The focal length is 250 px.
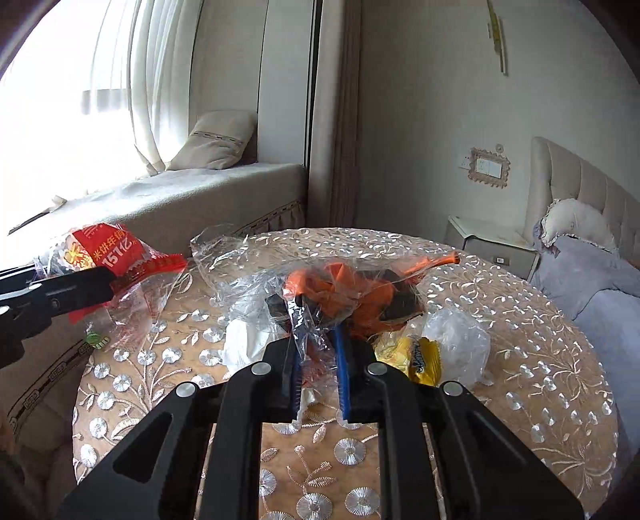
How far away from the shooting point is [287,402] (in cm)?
7.0

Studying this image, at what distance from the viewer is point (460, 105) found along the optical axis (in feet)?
3.337

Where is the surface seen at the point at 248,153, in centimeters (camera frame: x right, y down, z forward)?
(-35.3, -54.3, 109.8)

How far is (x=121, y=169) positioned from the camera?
2.567ft

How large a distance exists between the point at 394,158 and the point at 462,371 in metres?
1.332

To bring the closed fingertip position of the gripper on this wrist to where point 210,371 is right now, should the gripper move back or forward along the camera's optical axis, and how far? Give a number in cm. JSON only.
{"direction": "forward", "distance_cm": 8.8}

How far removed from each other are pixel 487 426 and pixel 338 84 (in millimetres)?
1031

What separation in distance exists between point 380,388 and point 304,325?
1.80 inches

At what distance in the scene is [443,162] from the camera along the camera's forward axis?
1.205m

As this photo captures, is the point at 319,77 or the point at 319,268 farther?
the point at 319,77

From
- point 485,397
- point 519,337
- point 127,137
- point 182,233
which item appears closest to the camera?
point 485,397

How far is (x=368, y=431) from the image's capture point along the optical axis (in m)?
0.171

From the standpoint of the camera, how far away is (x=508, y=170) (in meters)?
1.077

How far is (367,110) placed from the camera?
1187 millimetres

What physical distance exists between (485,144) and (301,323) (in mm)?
1544

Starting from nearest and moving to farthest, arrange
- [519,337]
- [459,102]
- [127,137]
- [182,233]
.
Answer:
1. [519,337]
2. [182,233]
3. [127,137]
4. [459,102]

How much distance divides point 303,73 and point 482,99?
102.4 centimetres

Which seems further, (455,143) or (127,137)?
(455,143)

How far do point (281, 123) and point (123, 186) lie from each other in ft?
2.351

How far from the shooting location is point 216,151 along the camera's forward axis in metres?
0.934

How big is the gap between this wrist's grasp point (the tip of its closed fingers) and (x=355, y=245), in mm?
408

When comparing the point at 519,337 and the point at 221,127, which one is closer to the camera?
the point at 519,337

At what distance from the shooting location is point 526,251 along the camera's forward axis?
92.2cm

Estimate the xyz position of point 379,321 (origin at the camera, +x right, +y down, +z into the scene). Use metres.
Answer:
(0.032, 0.031, 0.128)

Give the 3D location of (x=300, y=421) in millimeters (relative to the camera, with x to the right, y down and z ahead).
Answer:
(-17, 134, 179)

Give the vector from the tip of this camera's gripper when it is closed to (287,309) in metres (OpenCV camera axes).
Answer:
(-0.017, -0.014, -0.009)

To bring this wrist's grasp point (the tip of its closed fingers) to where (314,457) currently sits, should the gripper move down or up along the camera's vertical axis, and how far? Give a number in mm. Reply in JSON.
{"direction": "down", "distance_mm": 115}
